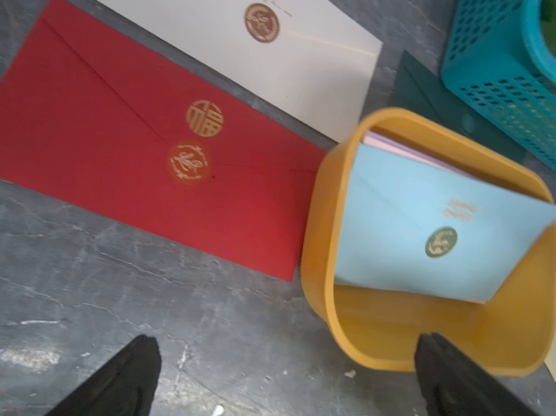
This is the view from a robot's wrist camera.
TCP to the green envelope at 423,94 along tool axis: 24.0 centimetres
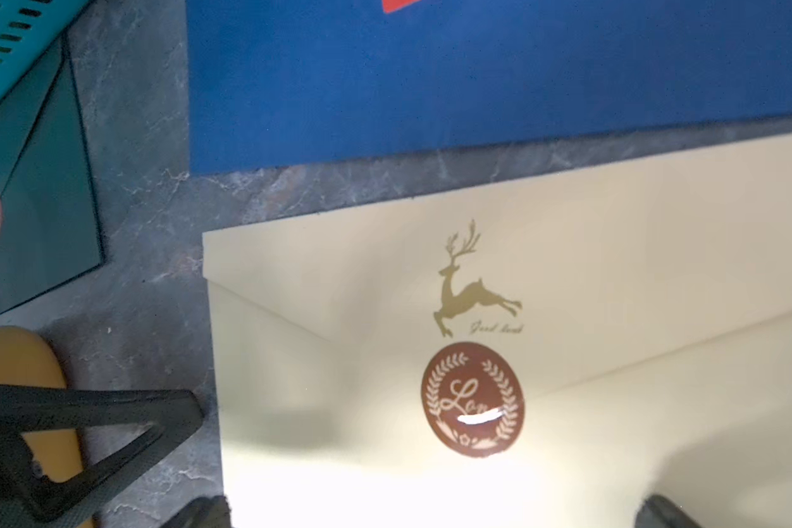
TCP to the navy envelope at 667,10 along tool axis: 4.3 centimetres
